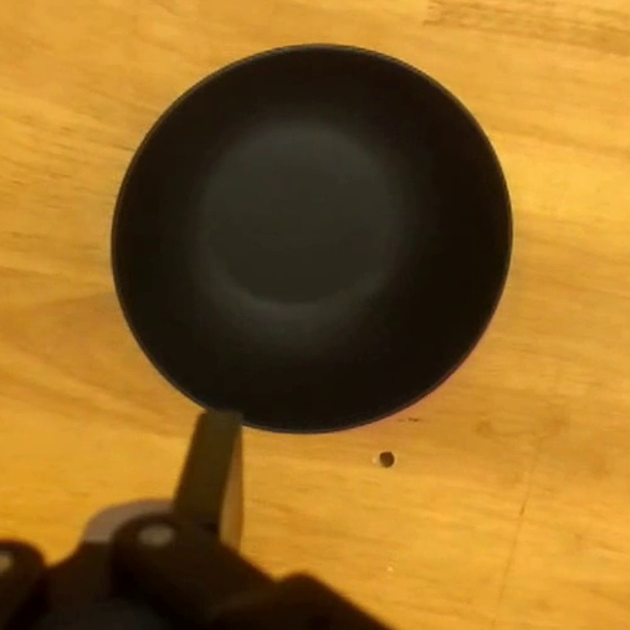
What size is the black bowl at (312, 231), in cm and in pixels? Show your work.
True size ≈ 17.4 cm
Edges: (111, 239), (512, 239)
Apparent size = 512 − 111 = 401 px
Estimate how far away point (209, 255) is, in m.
0.46
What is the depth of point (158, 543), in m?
0.11
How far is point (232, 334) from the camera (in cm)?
46.1
